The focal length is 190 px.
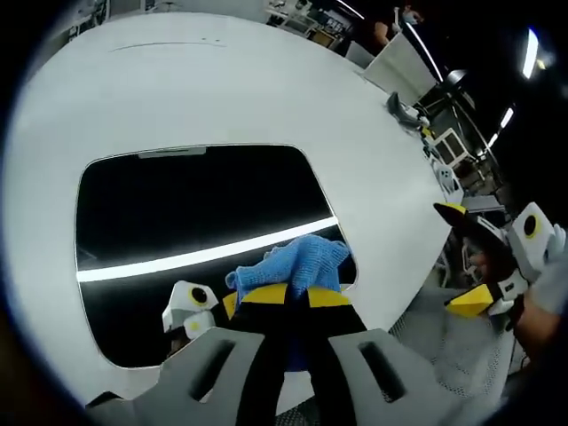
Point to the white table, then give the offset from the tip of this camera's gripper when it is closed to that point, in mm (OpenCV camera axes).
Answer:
(222, 80), offset (-101, -245, 95)

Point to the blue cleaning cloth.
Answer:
(297, 262)

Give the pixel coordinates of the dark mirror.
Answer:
(195, 204)

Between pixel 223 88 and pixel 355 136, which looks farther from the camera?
pixel 355 136

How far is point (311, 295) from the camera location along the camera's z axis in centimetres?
9.9

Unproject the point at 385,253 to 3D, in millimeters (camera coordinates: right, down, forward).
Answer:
(118, 54, 211)

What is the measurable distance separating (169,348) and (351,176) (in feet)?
0.891

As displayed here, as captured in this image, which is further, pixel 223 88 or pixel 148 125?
pixel 223 88

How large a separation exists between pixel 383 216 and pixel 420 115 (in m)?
1.005

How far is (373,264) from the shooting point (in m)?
0.192

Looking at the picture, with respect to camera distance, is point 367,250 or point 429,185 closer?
point 367,250

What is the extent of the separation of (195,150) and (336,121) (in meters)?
0.256

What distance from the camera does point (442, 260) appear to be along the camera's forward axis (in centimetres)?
170.7

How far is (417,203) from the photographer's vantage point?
0.330 m

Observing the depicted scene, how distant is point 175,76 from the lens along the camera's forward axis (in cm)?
18.2

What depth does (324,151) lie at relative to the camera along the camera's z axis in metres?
0.242

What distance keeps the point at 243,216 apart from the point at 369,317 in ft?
0.519

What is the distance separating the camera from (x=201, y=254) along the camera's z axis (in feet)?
0.382

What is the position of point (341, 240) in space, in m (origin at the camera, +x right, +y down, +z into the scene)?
(0.049, 0.031, 0.181)

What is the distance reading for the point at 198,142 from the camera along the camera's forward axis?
15.6cm
